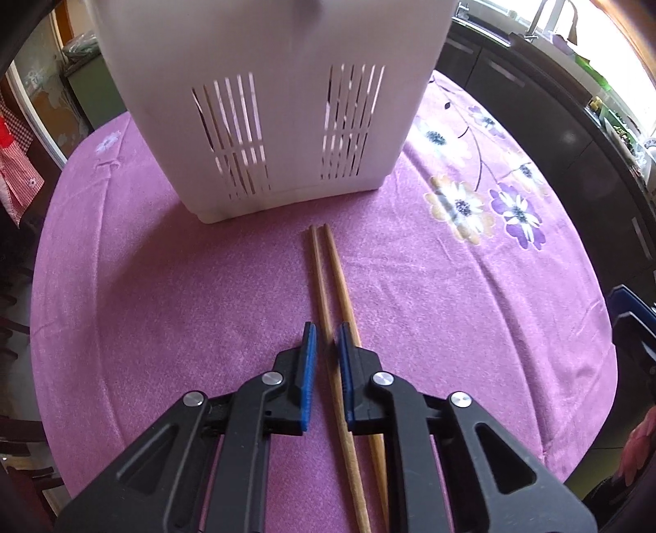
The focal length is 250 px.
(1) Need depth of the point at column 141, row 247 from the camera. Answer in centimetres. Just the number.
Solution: 14.4
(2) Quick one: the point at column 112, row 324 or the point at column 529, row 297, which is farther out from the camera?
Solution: point at column 529, row 297
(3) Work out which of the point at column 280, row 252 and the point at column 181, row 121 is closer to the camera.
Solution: point at column 181, row 121
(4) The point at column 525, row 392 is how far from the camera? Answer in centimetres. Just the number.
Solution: 12.1
